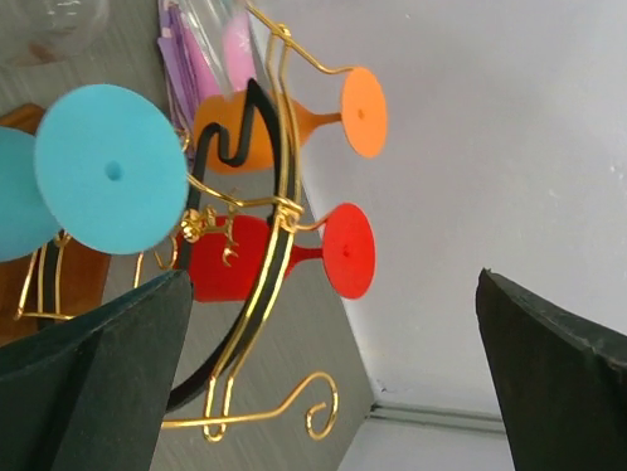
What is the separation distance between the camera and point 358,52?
2.331 feet

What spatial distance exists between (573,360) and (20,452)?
89 millimetres

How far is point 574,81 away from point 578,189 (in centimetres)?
14.7

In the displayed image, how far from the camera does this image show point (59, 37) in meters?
0.32

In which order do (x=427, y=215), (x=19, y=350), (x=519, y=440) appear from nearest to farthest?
(x=19, y=350)
(x=519, y=440)
(x=427, y=215)

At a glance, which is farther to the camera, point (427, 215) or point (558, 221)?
point (427, 215)

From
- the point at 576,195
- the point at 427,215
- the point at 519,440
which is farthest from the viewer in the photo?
the point at 427,215

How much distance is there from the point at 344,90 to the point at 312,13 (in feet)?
1.28

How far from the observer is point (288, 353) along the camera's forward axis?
0.76 m

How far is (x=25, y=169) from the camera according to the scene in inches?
10.11

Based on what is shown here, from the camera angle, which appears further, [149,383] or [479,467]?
[479,467]

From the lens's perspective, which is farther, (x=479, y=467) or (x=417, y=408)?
(x=417, y=408)

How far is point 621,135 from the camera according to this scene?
59.9 cm

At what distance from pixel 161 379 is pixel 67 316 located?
0.35m

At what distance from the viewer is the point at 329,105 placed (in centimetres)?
77.1

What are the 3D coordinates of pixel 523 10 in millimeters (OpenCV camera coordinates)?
(260, -279, 589)

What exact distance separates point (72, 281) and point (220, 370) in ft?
0.82

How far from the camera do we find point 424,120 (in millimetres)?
711

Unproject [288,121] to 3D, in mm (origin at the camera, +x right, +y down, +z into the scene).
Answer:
(-16, -75, 325)

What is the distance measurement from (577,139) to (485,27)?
0.622 feet

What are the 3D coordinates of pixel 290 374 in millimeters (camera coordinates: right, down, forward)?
(-34, 211, 761)

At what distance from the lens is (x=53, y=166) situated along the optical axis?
7.92 inches

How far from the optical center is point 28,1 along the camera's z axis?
0.993ft
